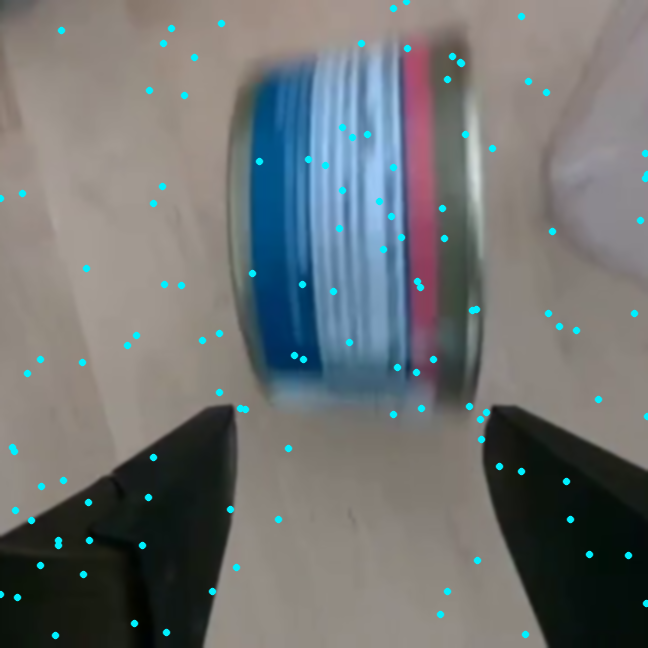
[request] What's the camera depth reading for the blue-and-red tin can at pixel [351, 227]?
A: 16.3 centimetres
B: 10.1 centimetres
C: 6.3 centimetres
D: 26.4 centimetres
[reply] B
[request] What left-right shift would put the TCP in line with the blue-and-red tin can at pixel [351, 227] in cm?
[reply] 0.2 centimetres to the left
